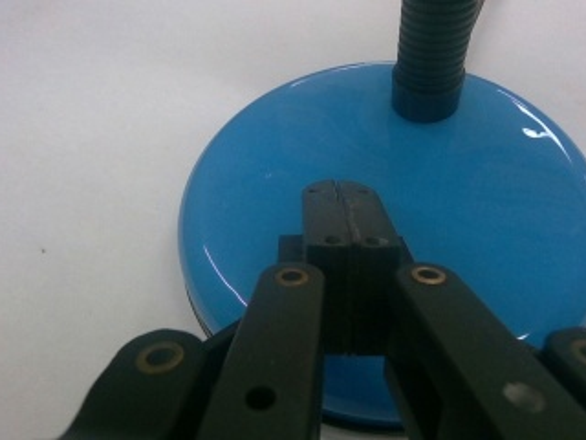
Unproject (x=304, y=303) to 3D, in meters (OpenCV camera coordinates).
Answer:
(0.002, 0.014, 0.068)

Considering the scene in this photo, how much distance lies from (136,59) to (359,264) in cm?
20.7

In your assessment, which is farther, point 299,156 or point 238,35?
point 238,35

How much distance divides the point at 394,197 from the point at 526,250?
3.9 centimetres

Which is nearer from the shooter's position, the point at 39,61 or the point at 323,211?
the point at 323,211

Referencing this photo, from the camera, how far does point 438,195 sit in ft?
0.393

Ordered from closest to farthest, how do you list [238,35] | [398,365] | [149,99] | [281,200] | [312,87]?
[398,365]
[281,200]
[312,87]
[149,99]
[238,35]

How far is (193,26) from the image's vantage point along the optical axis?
24.3 centimetres

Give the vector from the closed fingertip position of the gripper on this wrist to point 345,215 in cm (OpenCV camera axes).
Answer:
(0.0, -1.0, -1.9)

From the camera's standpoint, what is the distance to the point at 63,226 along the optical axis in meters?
0.163

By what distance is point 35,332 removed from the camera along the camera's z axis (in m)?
0.137

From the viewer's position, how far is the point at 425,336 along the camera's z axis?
61 mm

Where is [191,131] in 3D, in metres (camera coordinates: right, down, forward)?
(-0.047, -0.042, 0.188)

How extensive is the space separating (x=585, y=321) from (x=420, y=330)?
0.228 ft

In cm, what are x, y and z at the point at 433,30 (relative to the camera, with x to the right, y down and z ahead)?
(4.1, -5.6, 11.5)

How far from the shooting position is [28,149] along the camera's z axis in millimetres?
193

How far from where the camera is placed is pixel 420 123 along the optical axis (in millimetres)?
137

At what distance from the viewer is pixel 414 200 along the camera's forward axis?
120 mm

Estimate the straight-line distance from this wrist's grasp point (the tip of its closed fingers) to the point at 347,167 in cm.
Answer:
3.2

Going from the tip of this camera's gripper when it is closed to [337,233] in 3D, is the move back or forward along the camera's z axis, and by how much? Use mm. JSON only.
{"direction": "back", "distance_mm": 27}

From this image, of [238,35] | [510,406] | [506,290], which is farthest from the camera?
[238,35]

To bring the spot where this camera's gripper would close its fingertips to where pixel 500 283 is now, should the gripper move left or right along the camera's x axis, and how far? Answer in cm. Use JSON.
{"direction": "right", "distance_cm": 4.2}

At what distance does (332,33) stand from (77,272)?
0.578 ft

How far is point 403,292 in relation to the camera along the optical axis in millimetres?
70

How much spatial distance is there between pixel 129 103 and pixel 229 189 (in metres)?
0.110

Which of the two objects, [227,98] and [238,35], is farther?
[238,35]

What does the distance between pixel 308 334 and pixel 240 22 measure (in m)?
0.228
